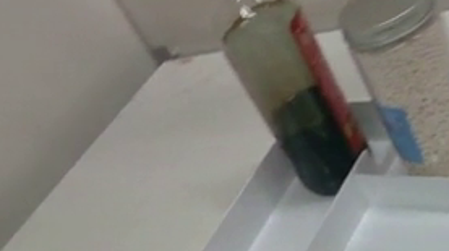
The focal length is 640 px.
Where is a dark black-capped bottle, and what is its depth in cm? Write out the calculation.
Position in the image: (273, 51)
Edges: (230, 62), (307, 23)
Size in pixels = √((307 − 230)² + (62 − 23)²) = 86 px
Real size ≈ 6.0 cm
Distance from the camera = focal length × real size / size in pixels = 640 × 6.0 / 86 = 44.7 cm
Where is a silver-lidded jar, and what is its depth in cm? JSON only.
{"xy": [394, 31], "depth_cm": 37.3}
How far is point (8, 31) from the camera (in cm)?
85.7
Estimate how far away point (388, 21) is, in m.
0.372
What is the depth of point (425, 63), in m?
0.385
